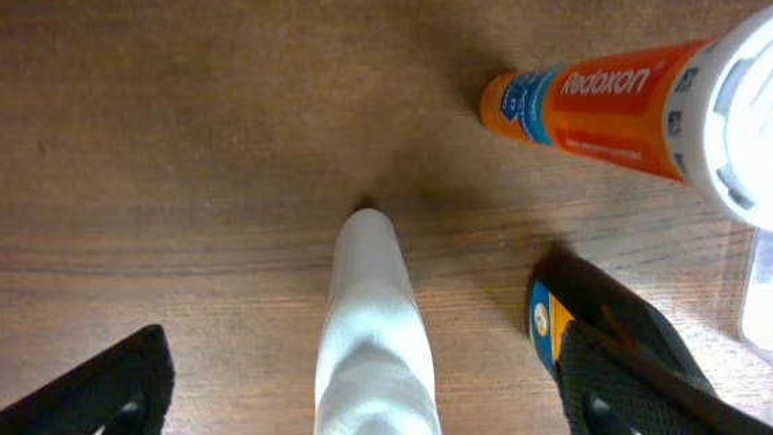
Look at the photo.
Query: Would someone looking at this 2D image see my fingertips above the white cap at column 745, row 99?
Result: No
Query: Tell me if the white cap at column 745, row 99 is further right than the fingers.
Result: Yes
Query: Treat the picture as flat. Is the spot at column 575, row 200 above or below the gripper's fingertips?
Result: Above
